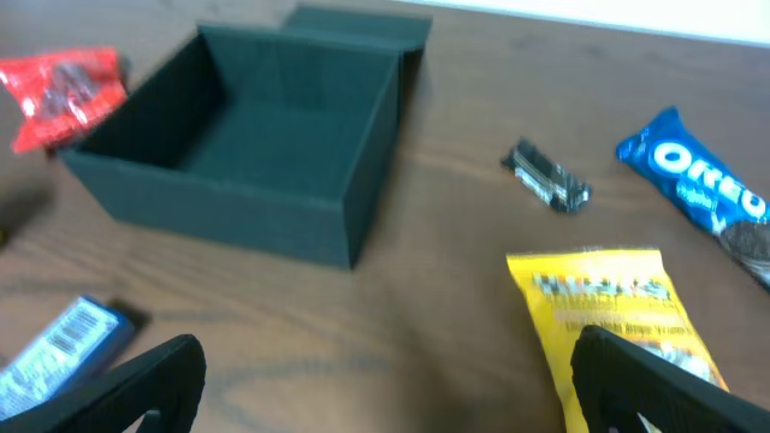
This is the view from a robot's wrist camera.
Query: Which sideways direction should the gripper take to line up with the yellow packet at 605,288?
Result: Right.
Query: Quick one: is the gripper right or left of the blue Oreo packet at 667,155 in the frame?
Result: Left.
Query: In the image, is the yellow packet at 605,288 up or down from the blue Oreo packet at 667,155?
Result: Down.
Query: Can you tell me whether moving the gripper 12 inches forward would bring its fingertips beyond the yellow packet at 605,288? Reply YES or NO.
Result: YES.
